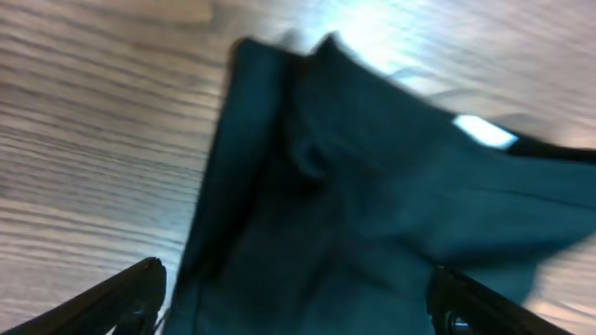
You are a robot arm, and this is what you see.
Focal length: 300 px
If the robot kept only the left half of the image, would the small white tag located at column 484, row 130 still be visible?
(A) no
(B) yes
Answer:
A
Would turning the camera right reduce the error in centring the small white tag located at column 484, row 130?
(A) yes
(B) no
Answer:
A
